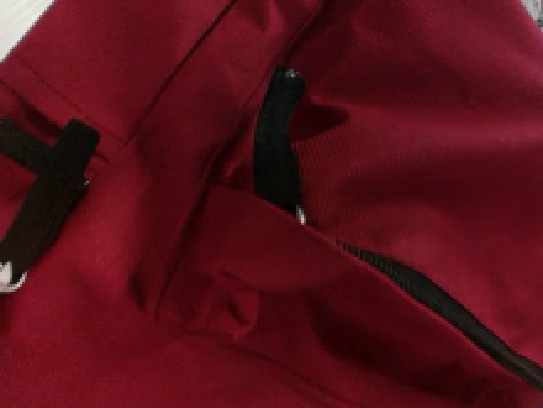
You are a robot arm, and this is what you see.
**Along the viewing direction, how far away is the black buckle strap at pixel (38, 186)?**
14.4 cm

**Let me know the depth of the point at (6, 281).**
13.5 cm

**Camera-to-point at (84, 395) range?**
14.8 cm

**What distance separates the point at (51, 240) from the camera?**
14.6 cm

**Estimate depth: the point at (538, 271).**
16.1 cm

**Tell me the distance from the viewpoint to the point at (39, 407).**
13.8 cm

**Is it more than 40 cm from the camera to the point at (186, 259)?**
no

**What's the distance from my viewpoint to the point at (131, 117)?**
16.4 cm

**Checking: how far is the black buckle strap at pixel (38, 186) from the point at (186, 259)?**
6.8 cm

